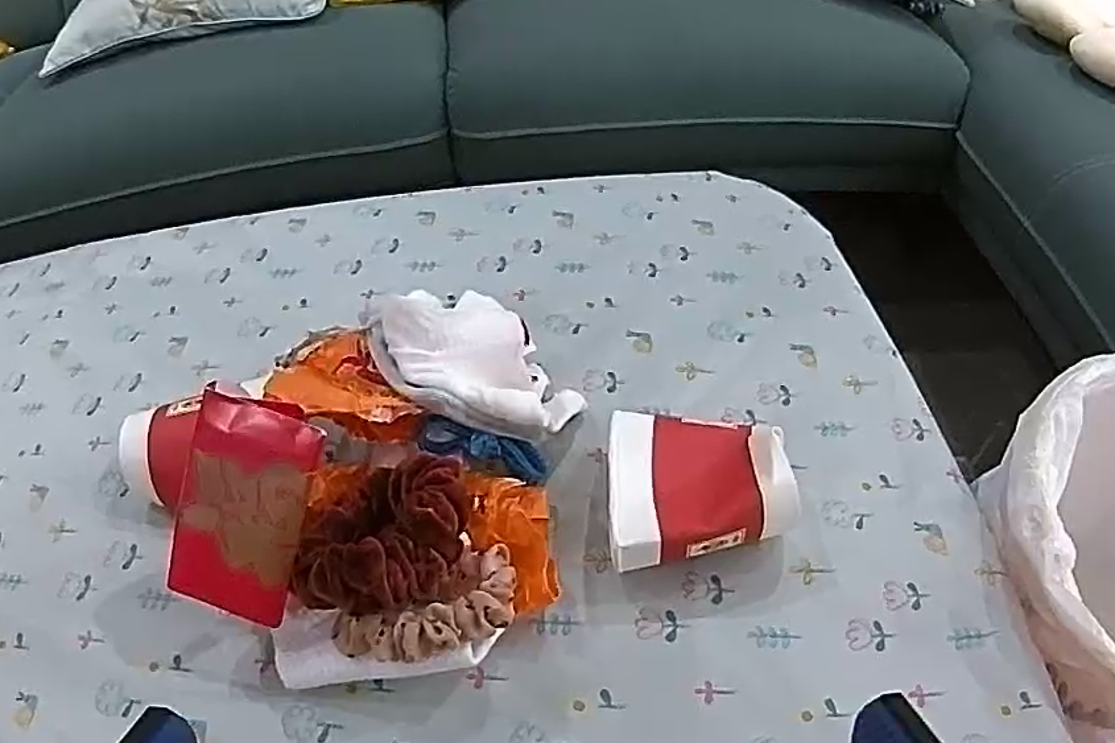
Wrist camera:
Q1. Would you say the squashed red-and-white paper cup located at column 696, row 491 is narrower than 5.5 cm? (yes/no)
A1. No

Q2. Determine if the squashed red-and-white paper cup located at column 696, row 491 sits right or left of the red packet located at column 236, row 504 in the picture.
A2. Right

